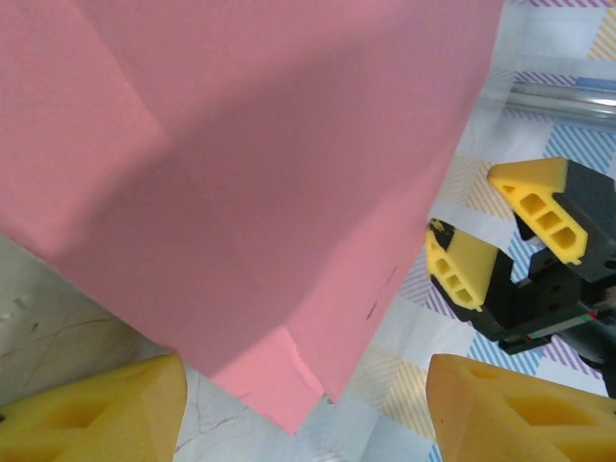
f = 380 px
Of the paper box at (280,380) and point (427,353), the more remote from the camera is point (427,353).
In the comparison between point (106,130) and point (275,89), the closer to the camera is point (106,130).
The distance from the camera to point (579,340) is 22 centimetres.
